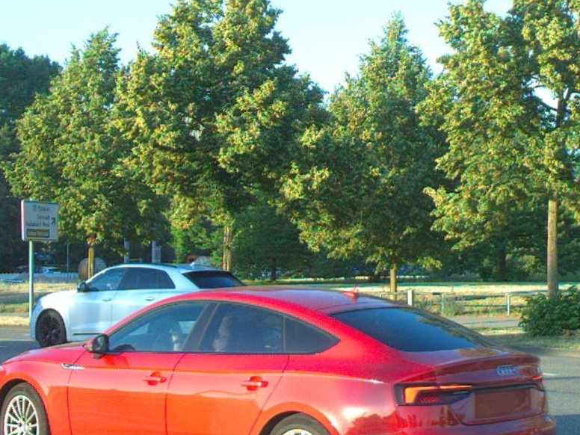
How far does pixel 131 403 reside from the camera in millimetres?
8363

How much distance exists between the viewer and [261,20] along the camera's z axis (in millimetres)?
33477

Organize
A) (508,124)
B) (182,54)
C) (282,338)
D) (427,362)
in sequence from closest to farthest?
(427,362) → (282,338) → (508,124) → (182,54)

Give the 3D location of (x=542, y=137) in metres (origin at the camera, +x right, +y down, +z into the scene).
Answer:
(5.53, -1.68, 26.35)

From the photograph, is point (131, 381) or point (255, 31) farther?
point (255, 31)

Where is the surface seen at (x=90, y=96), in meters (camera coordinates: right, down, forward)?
(-7.30, -4.23, 44.67)

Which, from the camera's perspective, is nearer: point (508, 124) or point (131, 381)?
point (131, 381)

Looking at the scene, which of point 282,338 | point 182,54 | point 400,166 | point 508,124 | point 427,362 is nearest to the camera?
point 427,362

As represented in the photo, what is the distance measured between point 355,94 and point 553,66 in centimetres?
1580

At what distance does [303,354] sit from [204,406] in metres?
0.84

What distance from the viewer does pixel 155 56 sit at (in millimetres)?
33269

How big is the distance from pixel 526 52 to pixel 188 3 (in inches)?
451

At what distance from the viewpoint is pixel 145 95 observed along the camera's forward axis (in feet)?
104

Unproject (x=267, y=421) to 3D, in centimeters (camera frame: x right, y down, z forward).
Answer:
(-14, 122, 751)

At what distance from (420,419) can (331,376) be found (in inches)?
26.4

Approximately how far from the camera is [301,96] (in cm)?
3349

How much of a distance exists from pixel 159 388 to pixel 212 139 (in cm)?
2465

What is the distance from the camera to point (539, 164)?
25452mm

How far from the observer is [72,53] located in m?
45.3

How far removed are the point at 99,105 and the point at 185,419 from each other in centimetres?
3705

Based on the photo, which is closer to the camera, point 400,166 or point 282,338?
point 282,338

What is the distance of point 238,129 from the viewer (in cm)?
3158

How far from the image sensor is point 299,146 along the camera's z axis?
3237 centimetres
